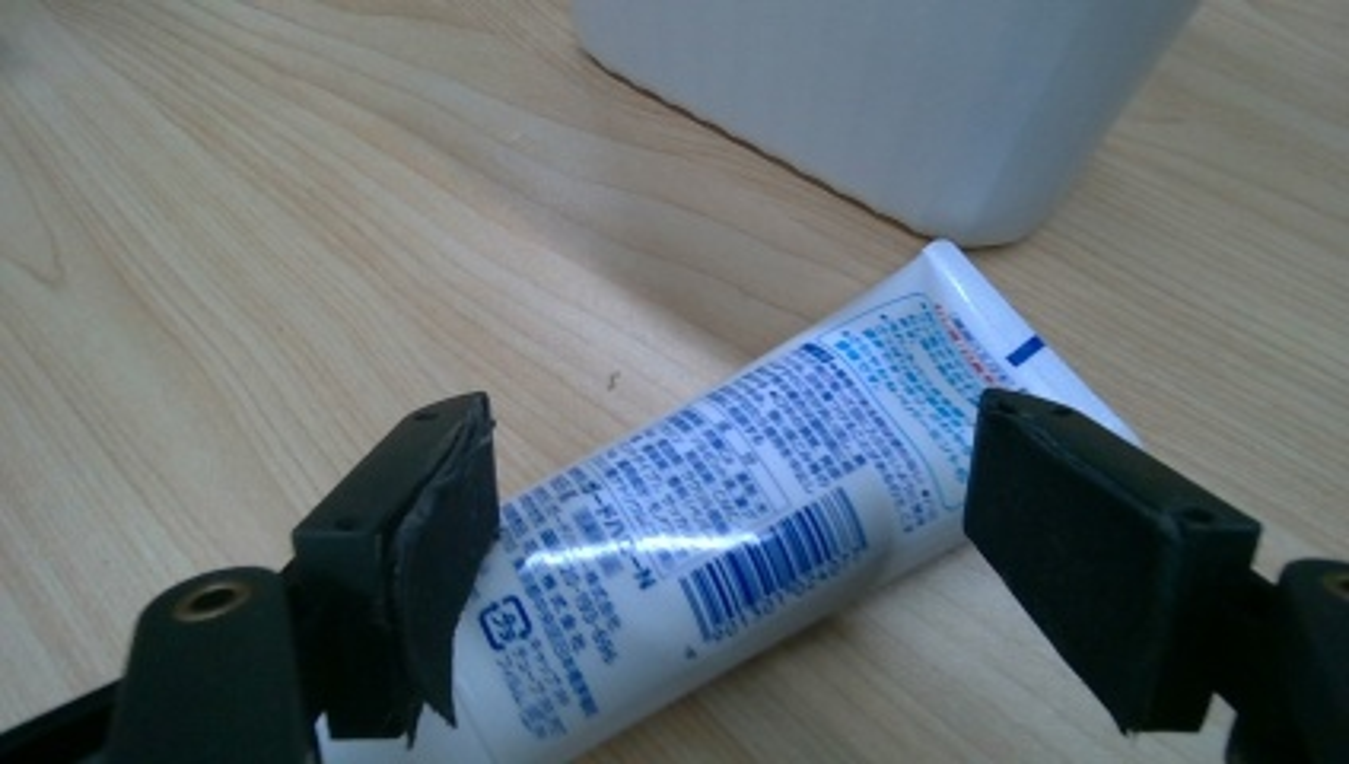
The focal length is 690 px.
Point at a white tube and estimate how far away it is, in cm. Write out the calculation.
Location: (781, 498)
Opposite edges: (661, 420), (790, 632)
Apparent span = √((790 - 661)² + (632 - 420)²) = 248 px
Real span ≈ 4.4 cm
Depth = focal length × real span / apparent span = 690 × 4.4 / 248 = 12.2 cm
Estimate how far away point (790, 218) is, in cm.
17.6
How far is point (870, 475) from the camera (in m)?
0.12
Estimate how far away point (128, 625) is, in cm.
13.5
